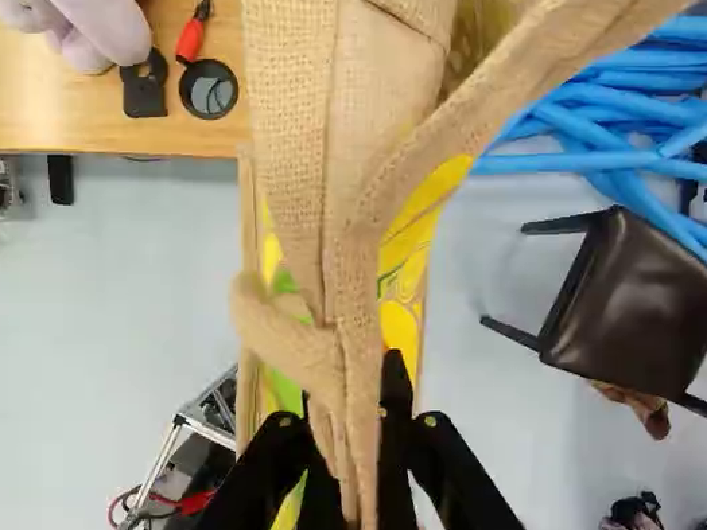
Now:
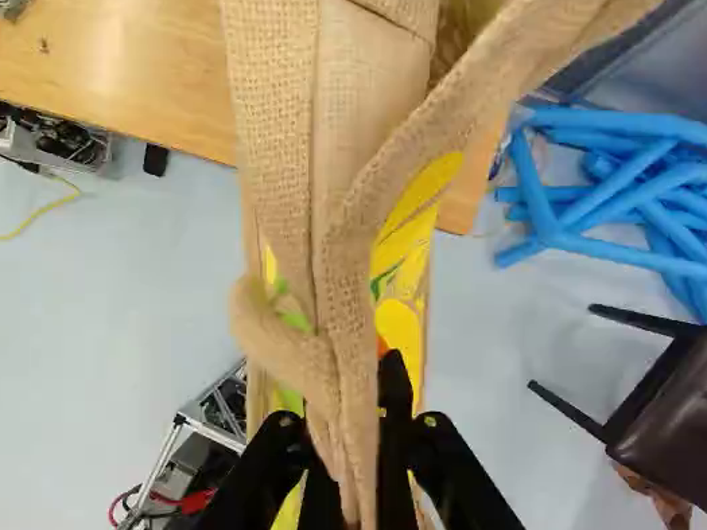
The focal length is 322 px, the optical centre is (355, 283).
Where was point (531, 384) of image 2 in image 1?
[483, 320]
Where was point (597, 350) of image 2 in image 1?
[542, 270]
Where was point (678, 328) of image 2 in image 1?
[591, 220]
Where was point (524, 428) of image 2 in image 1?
[489, 365]
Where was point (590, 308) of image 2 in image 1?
[523, 229]
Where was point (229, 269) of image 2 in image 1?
[159, 278]
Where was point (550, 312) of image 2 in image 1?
[485, 244]
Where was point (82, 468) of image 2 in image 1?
[72, 504]
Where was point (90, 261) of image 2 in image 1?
[28, 303]
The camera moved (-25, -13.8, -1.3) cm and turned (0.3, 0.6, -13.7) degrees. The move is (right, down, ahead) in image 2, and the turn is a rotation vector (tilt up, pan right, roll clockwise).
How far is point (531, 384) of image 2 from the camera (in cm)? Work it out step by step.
In image 1: (483, 320)
Lens distortion: small
Without the rotation = (483, 320) rotated by (-0.3, -0.6, 13.7) degrees = (467, 350)
Parallax in x = 467 - 531 = -64 px
Pixels from centre = 467 - 355 = 112 px
Depth = (focal length * move right - pixels from centre * move ahead) / parallax = (322 * (-25) - 112 * (-1.3)) / (-64) = (-8050 - (-145.6)) / (-64) = -7904.4 / (-64) = 123.5 cm
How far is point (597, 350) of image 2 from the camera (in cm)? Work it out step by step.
In image 1: (542, 270)
Lens distortion: small
Without the rotation = (542, 270) rotated by (-0.3, -0.6, 13.7) degrees = (535, 316)
Parallax in x = 535 - 597 = -62 px
Pixels from centre = 535 - 355 = 180 px
Depth = (focal length * move right - pixels from centre * move ahead) / parallax = (322 * (-25) - 180 * (-1.3)) / (-62) = (-8050 - (-234)) / (-62) = -7816 / (-62) = 126.1 cm
